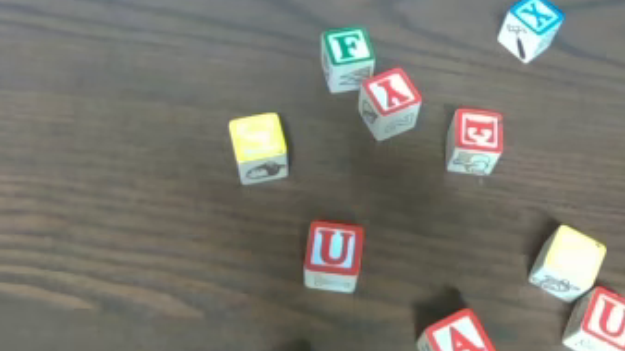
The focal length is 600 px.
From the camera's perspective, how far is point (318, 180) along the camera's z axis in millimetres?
389

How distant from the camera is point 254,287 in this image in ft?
1.164

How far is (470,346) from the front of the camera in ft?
1.007

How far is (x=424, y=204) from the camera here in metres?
0.381

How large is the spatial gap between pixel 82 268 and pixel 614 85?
38.2 cm

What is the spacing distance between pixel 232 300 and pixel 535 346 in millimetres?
179

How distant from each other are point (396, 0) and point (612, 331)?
285 millimetres

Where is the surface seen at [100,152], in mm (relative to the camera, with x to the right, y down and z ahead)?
(-133, -14, 398)

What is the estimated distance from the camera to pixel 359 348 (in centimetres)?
33.7

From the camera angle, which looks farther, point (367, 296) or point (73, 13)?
point (73, 13)

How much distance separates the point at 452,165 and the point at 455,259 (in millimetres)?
63

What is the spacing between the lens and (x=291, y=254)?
0.364m

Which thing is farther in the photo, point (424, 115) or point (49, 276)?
point (424, 115)

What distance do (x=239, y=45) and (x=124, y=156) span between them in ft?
0.373

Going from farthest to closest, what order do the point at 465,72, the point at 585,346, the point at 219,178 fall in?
the point at 465,72 → the point at 219,178 → the point at 585,346

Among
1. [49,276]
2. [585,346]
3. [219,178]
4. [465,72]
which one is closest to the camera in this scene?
[585,346]

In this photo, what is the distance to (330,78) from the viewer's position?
0.408 metres

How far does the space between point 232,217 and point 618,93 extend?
0.954 ft

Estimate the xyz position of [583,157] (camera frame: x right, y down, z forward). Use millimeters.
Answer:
(186, -12, 398)

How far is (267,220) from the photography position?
0.375 m

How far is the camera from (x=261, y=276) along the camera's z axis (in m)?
0.358

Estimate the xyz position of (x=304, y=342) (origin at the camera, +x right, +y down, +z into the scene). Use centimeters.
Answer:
(-0.4, 9.5, 33.9)

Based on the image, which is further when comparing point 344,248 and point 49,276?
point 49,276
